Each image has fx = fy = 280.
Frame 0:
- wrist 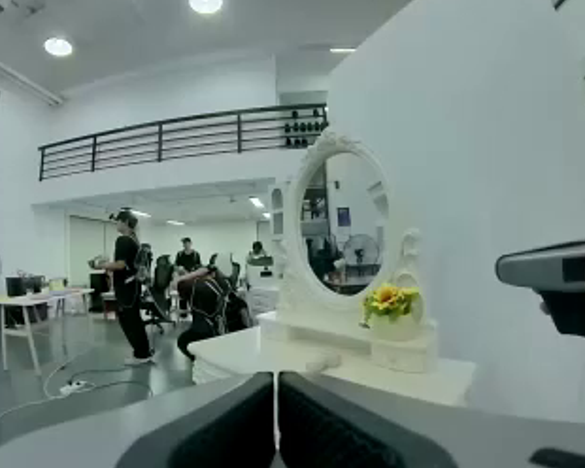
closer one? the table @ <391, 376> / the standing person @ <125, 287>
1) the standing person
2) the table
2
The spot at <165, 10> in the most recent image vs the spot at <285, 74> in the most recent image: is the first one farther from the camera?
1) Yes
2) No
2
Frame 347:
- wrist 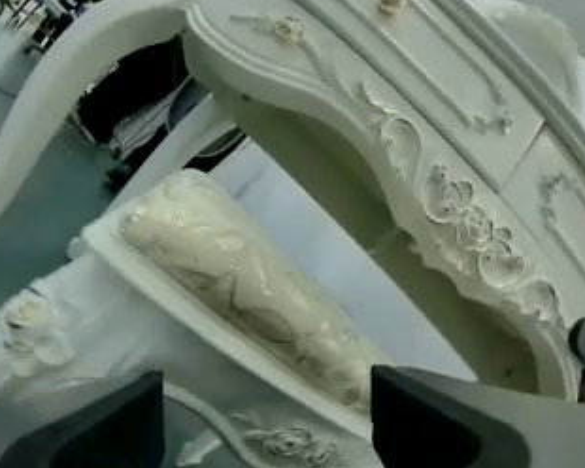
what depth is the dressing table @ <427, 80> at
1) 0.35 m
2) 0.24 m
2
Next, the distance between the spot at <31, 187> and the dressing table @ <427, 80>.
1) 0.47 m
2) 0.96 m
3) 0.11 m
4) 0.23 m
2
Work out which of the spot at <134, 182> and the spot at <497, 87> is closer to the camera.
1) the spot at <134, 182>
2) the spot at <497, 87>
2
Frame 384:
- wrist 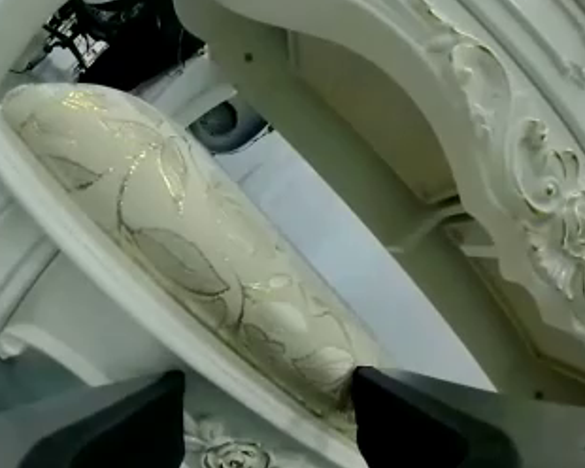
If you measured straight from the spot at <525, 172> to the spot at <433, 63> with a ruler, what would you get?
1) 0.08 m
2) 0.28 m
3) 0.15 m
1
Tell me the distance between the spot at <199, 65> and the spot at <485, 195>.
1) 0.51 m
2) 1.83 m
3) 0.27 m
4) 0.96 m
1
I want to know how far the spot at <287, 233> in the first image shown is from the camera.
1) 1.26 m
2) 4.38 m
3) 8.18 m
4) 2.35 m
1
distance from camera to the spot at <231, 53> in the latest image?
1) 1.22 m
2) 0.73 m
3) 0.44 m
3
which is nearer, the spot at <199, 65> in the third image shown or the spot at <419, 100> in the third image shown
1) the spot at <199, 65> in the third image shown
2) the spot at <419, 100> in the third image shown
2
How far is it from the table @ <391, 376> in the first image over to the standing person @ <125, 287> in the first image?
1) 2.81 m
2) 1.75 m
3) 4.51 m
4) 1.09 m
1
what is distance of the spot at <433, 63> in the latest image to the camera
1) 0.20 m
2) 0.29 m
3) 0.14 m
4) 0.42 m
3
